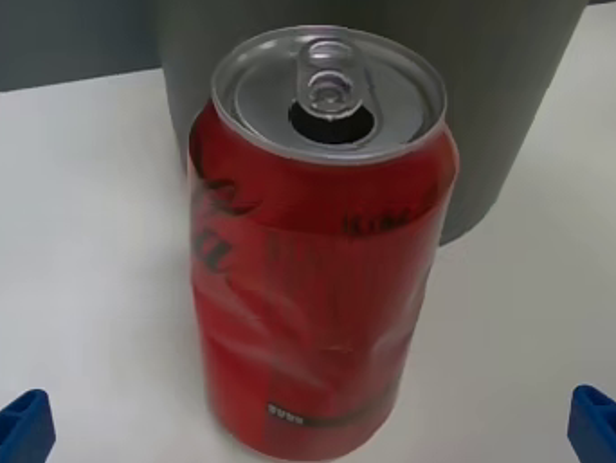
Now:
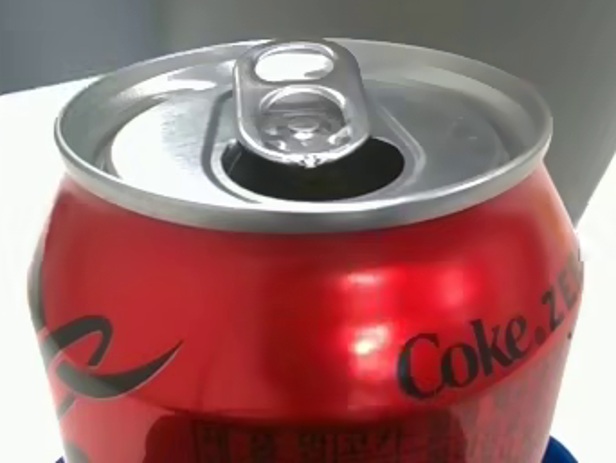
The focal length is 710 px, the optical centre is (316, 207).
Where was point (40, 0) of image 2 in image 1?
[2, 9]
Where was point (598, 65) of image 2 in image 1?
[494, 81]
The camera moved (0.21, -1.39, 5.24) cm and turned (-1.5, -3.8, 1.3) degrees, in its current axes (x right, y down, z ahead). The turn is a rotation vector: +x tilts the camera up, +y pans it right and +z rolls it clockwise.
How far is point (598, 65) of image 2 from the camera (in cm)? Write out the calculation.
Match in image 1: (494, 81)
Lens distortion: small
Corrected for the turn = (494, 81) rotated by (1.5, 3.8, -1.3) degrees = (543, 54)
Parallax in x = 543 - 598 = -55 px
Pixels from centre = 543 - 316 = 227 px
Depth = (focal length * move right - pixels from centre * move ahead) / parallax = (710 * 0.21 - 227 * 5.24) / (-55) = (149.1 - 1189.48) / (-55) = -1040.38 / (-55) = 18.9 cm
